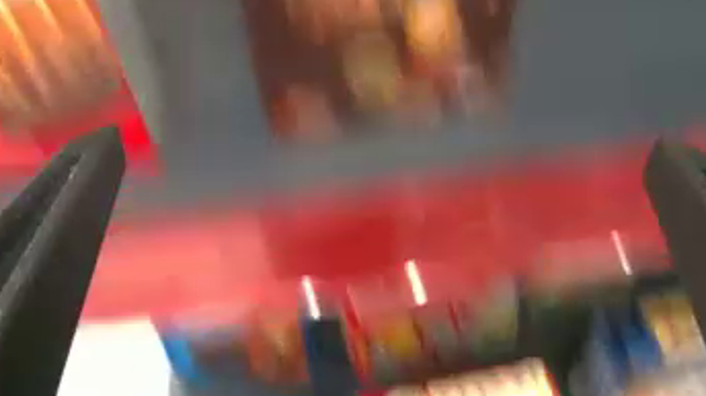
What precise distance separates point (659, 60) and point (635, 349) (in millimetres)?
251

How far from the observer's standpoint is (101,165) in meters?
0.12

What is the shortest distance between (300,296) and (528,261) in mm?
85

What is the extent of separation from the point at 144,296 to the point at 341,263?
71 mm

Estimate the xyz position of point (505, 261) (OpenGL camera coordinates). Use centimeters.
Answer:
(5.6, -2.3, -24.8)

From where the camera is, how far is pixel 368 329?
55.6 cm

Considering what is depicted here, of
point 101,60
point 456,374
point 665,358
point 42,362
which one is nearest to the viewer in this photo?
point 42,362

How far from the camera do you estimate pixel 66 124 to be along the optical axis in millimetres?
221

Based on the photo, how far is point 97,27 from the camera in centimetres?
19.5

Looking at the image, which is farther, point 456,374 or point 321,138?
point 456,374

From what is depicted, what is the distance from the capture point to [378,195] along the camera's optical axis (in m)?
0.23

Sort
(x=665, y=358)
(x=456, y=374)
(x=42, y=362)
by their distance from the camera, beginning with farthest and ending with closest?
(x=456, y=374), (x=665, y=358), (x=42, y=362)

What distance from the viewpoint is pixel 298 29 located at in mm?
203

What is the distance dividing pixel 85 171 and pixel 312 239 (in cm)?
12.8

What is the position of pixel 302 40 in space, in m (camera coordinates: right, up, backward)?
(-0.016, 0.049, -0.206)

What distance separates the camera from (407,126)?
0.25 metres

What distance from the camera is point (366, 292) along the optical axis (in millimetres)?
246

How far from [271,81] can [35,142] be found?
8.5 centimetres

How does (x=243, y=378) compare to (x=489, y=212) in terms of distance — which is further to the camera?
(x=243, y=378)

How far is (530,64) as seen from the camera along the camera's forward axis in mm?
267

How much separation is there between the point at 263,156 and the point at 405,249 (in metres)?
0.06

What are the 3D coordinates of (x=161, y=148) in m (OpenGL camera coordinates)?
(-0.071, 0.018, -0.244)

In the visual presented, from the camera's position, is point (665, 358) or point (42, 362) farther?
point (665, 358)
